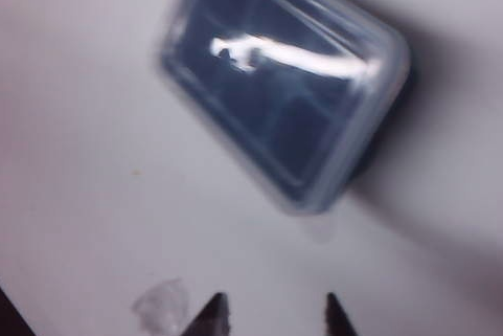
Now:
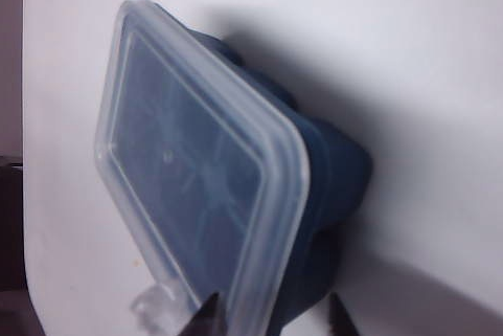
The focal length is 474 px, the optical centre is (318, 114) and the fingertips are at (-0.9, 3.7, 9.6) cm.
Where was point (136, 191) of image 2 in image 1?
[205, 85]
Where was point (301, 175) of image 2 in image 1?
[403, 69]
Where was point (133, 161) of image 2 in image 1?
[203, 61]
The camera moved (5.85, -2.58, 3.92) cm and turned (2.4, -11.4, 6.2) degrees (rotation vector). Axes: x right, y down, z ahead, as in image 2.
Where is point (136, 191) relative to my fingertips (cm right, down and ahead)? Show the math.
Same point in image 1: (205, 85)
Lens distortion: small
With the camera's turn undone = (205, 85) rotated by (-2.4, 11.4, -6.2) degrees = (300, 112)
Disparity in x = 300 − 136 = 164 px
Pixels from centre = 300 − 318 = -18 px
Depth = (focal length × move right − pixels from centre × move ahead) ÷ disparity = (474 × 5.85 − (-18) × 3.92) ÷ 164 = (2772.9 − (-70.56)) ÷ 164 = 2843.46 ÷ 164 = 17.3 cm
Right of the camera = (x − centre x) × depth ÷ focal length = (136 − 318) × 17.3 ÷ 474 = -6.6 cm
Down from the camera = (y − centre y) × depth ÷ focal length = (191 − 114) × 17.3 ÷ 474 = 2.8 cm
From the fingertips = (right, down, depth) − fingertips = (-6.6, 2.8, 17.3) − (-0.9, 3.7, 9.6) = (-5.7, -0.9, 7.7) cm
Is that point where the fingertips would close? no
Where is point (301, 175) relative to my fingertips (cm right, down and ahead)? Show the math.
Same point in image 1: (403, 69)
Lens distortion: small
With the camera's turn undone = (403, 69) rotated by (-2.4, 11.4, -6.2) degrees = (500, 72)
Disparity in x = 500 − 301 = 199 px
Pixels from centre = 500 − 318 = 182 px
Depth = (focal length × move right − pixels from centre × move ahead) ÷ disparity = (474 × 5.85 − 182 × 3.92) ÷ 199 = (2772.9 − 713.44) ÷ 199 = 2059.46 ÷ 199 = 10.3 cm
Right of the camera = (x − centre x) × depth ÷ focal length = (301 − 318) × 10.3 ÷ 474 = -0.4 cm
Down from the camera = (y − centre y) × depth ÷ focal length = (175 − 114) × 10.3 ÷ 474 = 1.3 cm
From the fingertips = (right, down, depth) − fingertips = (-0.4, 1.3, 10.3) − (-0.9, 3.7, 9.6) = (0.5, -2.4, 0.7) cm
Is that point where the fingertips would close? no
